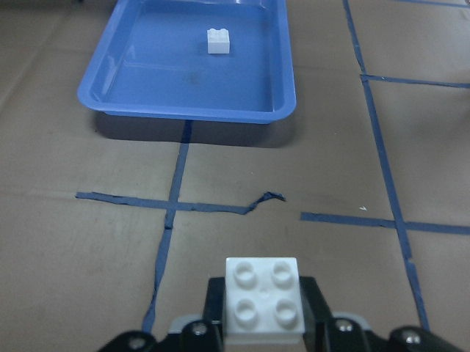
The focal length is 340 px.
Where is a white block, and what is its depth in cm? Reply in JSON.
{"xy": [263, 302], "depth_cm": 13.8}
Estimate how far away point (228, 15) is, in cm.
57.5
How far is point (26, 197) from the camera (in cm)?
35.1
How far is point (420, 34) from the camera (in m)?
0.581
